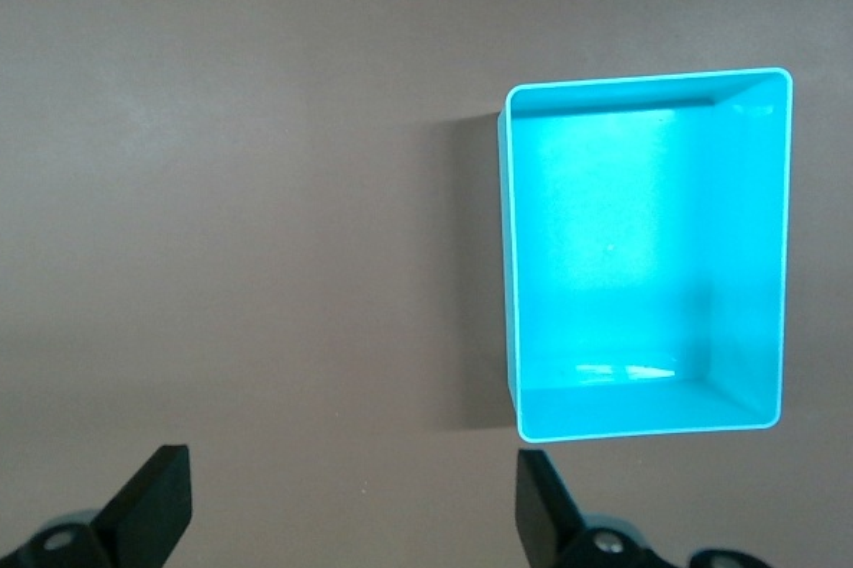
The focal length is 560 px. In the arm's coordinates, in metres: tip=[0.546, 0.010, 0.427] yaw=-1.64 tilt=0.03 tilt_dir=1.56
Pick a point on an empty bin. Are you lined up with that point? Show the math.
Empty bin: at (509, 271)
Going straight down, the gripper lands at: (394, 266)
Offset right in the picture ≈ 0.115 m
Offset up in the picture ≈ -0.001 m
Picture right, in the arm's axes = (cos(yaw), sin(yaw)) = (cos(-1.64), sin(-1.64)) = (-0.069, -0.998)
Picture up, in the arm's axes = (-sin(yaw), cos(yaw)) = (0.998, -0.069)
Move = offset right × picture right + offset up × picture up = 0.115 × (-0.069, -0.998) + (-0.001) × (0.998, -0.069) = (-0.009, -0.115) m
New position = tip + move = (0.546, 0.010) + (-0.009, -0.115) = (0.537, -0.105) m
Length of the move = √((-0.009)² + (-0.115)²) = 0.115 m
Lined up (within 0.02 m)? 0.115 ≥ 0.02, so no
